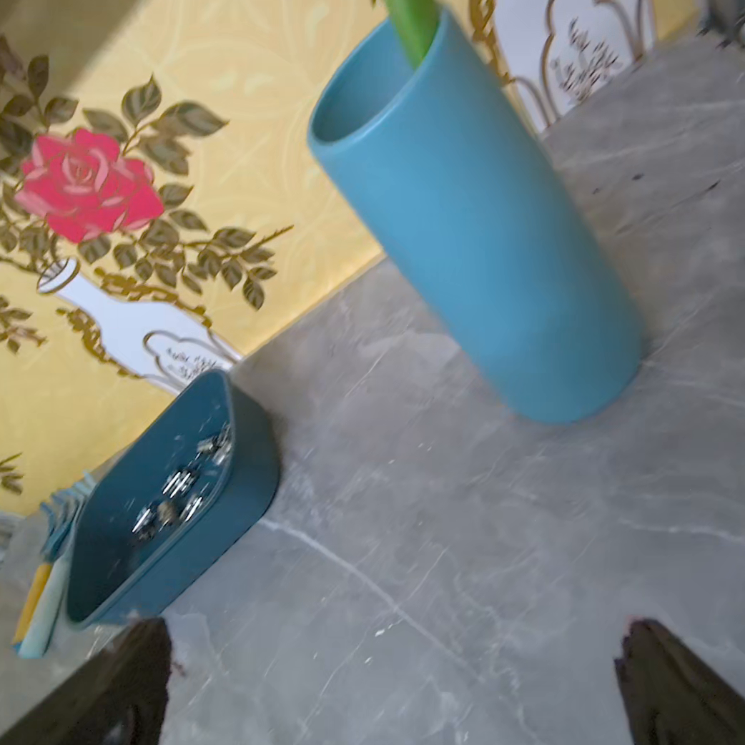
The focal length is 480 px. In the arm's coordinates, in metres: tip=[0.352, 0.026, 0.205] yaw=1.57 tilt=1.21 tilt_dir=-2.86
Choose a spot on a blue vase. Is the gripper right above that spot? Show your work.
Blue vase: at (430, 154)
Spot straight below the gripper: (637, 720)
Offset right in the picture ≈ 0.016 m, ignoring height (the point only appears left of the landing spot because of the viewpoint)
Offset up in the picture ≈ 0.162 m
Picture right, in the arm's axes = (cos(yaw), sin(yaw)) = (cos(1.57), sin(1.57)) = (0.001, 1.000)
Picture up, in the arm's axes = (-sin(yaw), cos(yaw)) = (-1.000, 0.001)
Move = offset right · picture right + offset up · picture up = 0.016 · (0.001, 1.000) + 0.162 · (-1.000, 0.001) = (-0.162, 0.016) m
Target = tip + move = (0.352, 0.026) + (-0.162, 0.016) = (0.190, 0.042) m
Length of the move = √((-0.162)² + 0.016²) = 0.163 m
Lined up (within 0.02 m)? 0.163 ≥ 0.02, so no
